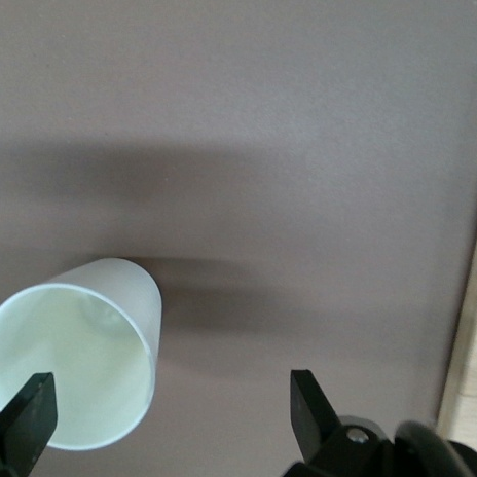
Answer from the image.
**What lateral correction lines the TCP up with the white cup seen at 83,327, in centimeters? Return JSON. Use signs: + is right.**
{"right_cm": -5.8}

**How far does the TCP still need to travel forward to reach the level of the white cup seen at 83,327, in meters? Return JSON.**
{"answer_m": 0.077}

